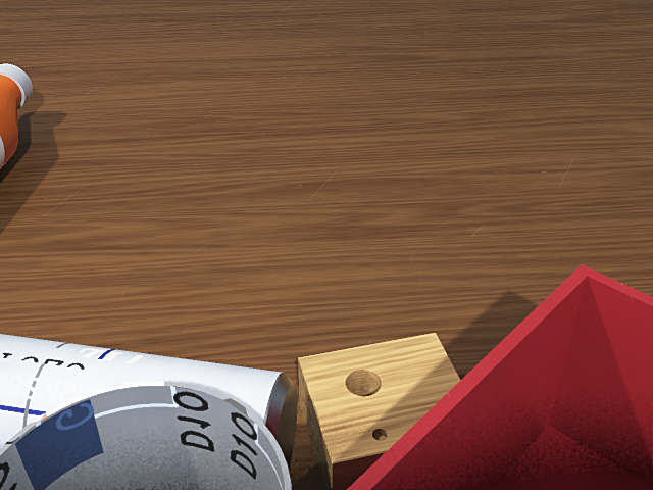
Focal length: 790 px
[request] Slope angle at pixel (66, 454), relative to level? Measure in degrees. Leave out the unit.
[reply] 86
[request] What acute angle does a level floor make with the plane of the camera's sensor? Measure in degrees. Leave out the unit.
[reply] 53
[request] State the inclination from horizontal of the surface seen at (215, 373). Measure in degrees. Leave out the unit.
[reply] 18
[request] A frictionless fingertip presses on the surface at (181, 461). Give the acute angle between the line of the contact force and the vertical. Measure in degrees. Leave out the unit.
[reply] 83
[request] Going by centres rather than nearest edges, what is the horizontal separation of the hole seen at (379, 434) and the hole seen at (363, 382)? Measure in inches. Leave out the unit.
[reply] 1
